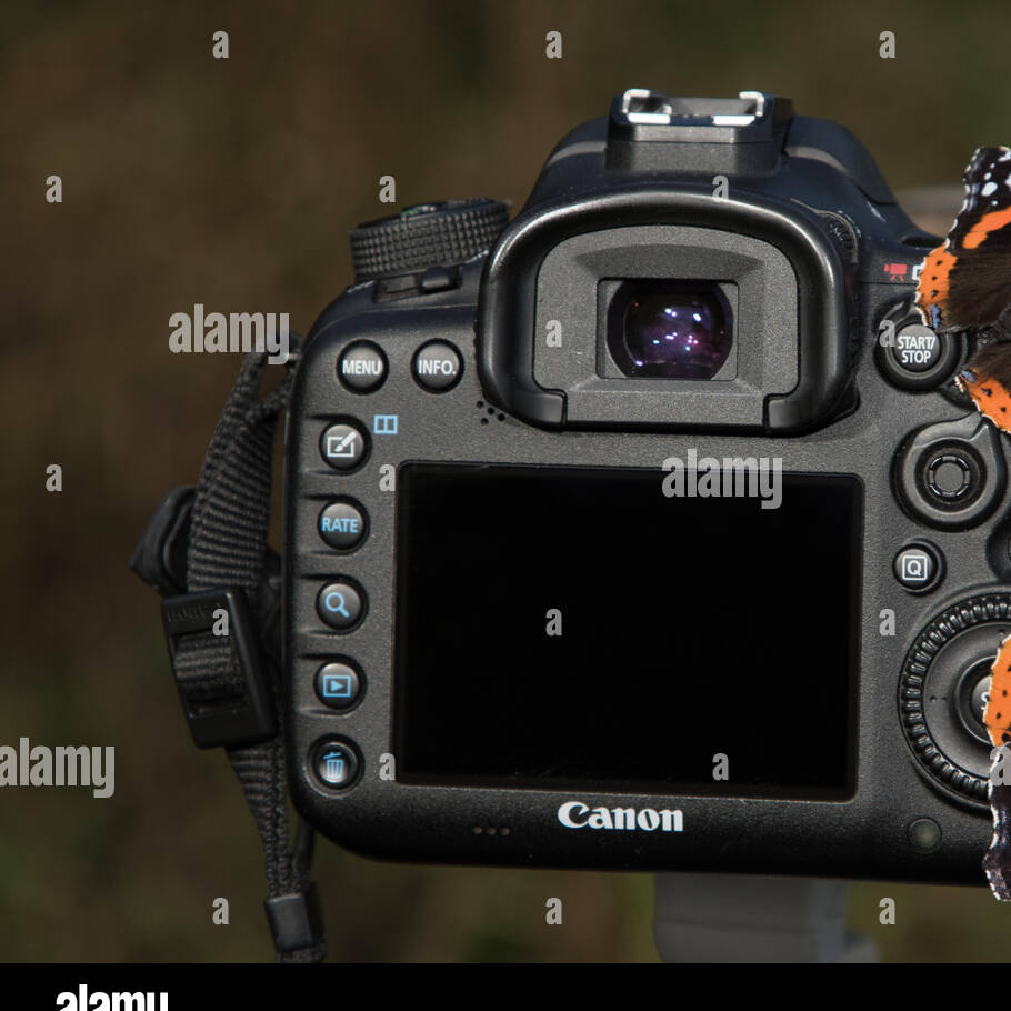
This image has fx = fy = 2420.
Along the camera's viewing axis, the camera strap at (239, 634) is 35.2 cm out.
